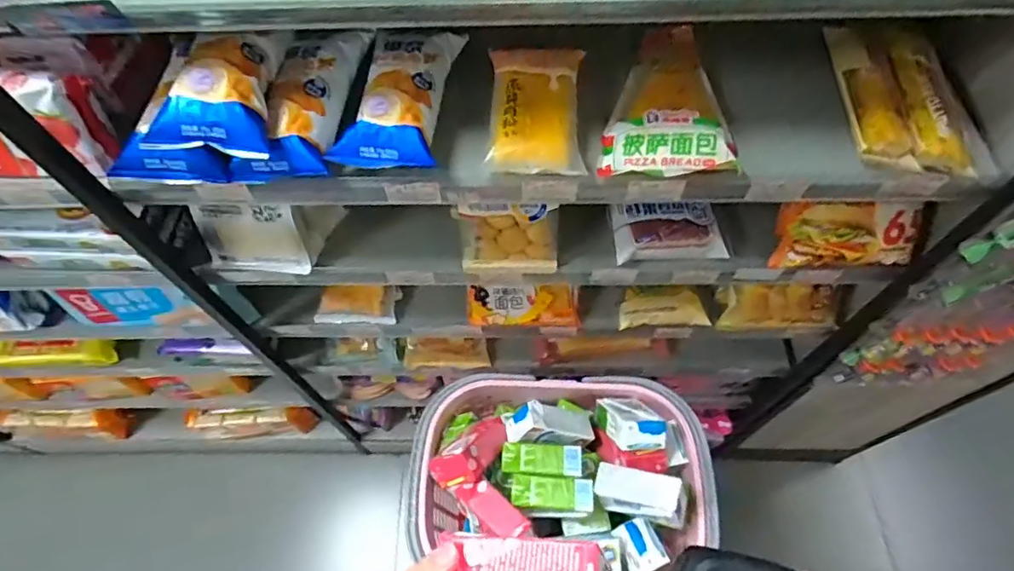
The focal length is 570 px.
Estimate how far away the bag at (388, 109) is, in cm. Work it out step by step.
Opposite edges: (415, 32), (377, 170)
Physical size ≈ 14.8 cm
Apparent size = √((415 − 377)² + (170 − 32)²) = 143 px
Distance = focal length × physical size ÷ apparent size = 570 × 14.8 ÷ 143 = 59.0 cm
